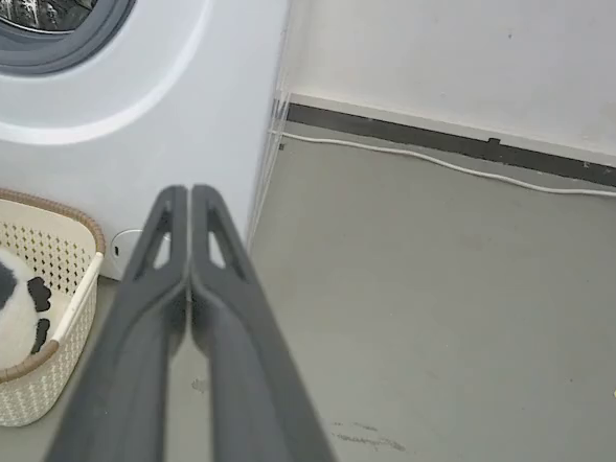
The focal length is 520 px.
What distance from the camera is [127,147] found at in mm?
510

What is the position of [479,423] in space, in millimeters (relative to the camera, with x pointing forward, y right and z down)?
(693, 193, 223)

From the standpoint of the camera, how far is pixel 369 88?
101.0cm

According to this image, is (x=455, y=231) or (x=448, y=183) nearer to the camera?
(x=455, y=231)

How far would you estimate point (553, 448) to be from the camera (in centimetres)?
68.9

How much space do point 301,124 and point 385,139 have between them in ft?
0.546

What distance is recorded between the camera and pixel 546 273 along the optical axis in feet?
2.958

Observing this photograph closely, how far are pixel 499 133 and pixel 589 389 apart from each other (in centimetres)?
47.7

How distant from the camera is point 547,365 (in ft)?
2.547

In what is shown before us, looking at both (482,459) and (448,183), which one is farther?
(448,183)

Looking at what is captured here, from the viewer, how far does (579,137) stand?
1045mm

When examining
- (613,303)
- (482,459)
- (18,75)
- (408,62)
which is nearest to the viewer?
(18,75)

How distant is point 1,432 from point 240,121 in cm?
42.9

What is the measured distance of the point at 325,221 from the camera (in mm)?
891

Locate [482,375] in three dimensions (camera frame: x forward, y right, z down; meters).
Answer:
(0.743, 0.212, 0.180)

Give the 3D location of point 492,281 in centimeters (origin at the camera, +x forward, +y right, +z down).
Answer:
(86.9, 26.6, 7.1)

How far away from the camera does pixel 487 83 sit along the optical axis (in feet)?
3.237

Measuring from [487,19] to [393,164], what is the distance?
0.294 metres

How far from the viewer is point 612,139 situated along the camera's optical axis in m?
1.043

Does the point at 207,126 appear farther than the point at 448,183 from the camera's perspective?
No

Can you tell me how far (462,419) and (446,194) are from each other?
0.429 metres

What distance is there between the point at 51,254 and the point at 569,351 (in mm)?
699

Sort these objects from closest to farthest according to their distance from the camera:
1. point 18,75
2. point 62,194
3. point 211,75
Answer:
1. point 211,75
2. point 18,75
3. point 62,194
